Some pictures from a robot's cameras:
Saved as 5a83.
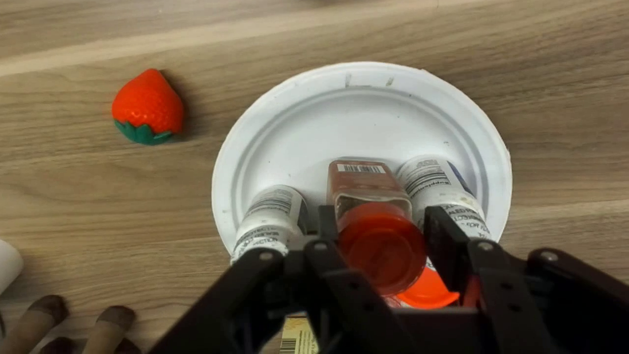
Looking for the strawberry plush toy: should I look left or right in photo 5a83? Left
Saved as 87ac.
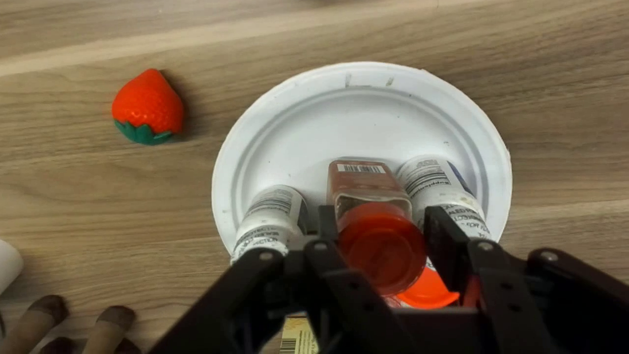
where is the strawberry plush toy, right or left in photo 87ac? Left
